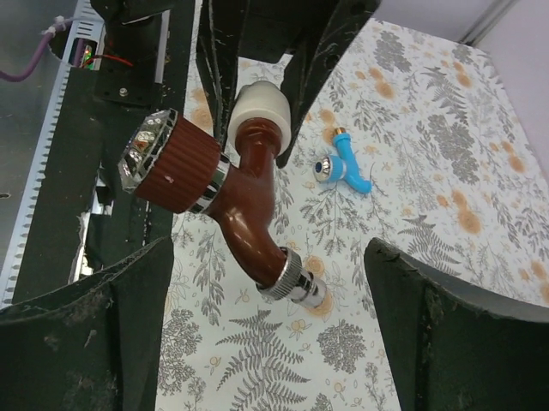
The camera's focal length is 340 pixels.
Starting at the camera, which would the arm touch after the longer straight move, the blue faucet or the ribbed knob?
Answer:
The blue faucet.
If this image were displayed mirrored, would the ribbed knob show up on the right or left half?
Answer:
Right.
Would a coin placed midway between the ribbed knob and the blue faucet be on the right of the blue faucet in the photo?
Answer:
No.
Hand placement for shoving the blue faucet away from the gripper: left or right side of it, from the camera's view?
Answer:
Left.
